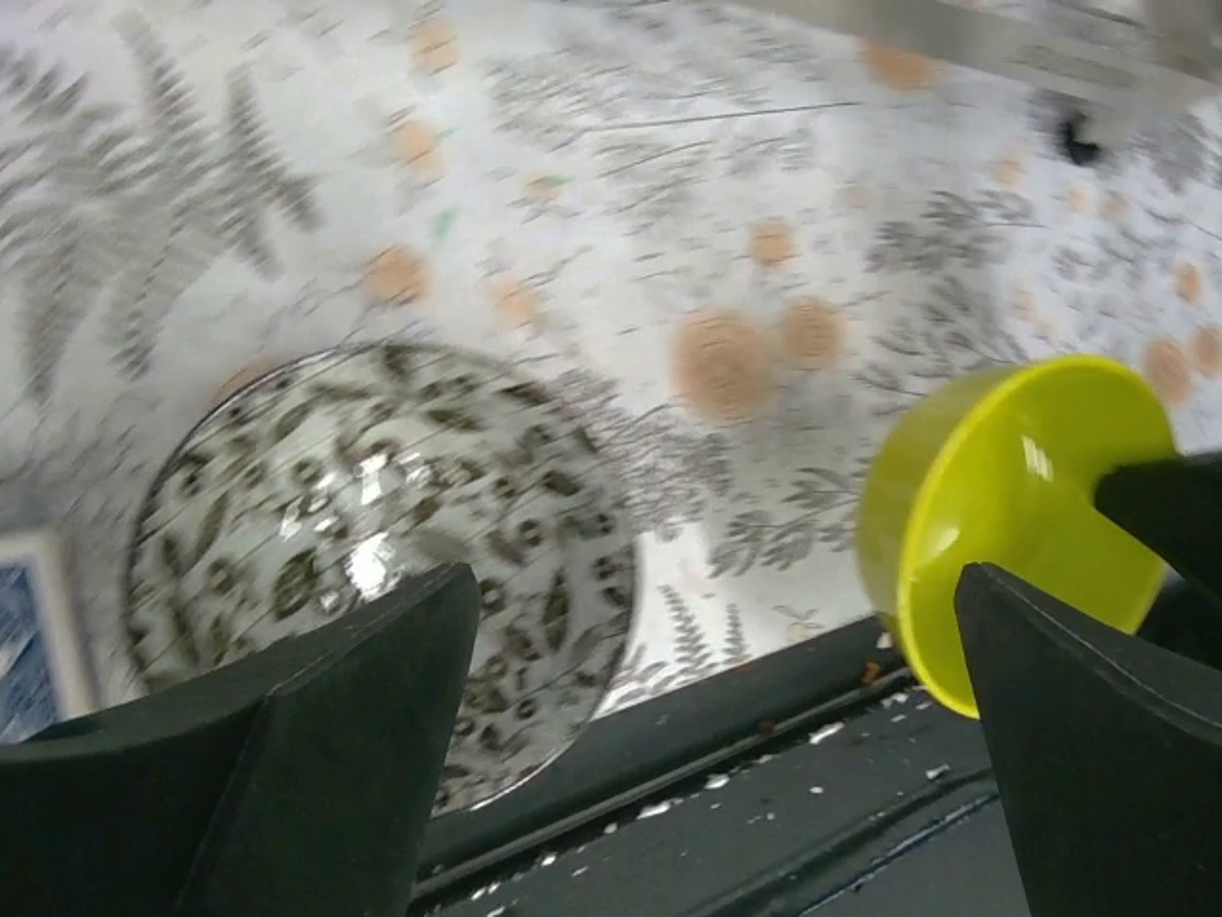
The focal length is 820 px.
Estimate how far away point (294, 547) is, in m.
0.225
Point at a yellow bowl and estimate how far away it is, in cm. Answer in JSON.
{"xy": [995, 457], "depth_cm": 28.0}
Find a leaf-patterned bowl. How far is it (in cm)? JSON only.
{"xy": [394, 459], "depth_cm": 23.7}
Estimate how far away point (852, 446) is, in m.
0.331
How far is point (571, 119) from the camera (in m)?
0.283
